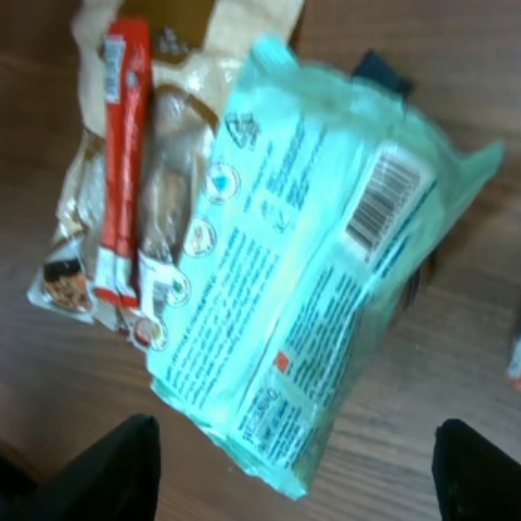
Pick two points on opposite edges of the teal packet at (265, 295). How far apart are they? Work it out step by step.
True size ≈ 12.0 cm
Edge pixels: (193, 422), (384, 91)
Size in pixels = √((384 − 193)² + (422 − 91)²) = 382 px
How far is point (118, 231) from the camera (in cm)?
26.9
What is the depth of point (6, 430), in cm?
44.8
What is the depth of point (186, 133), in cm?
25.6
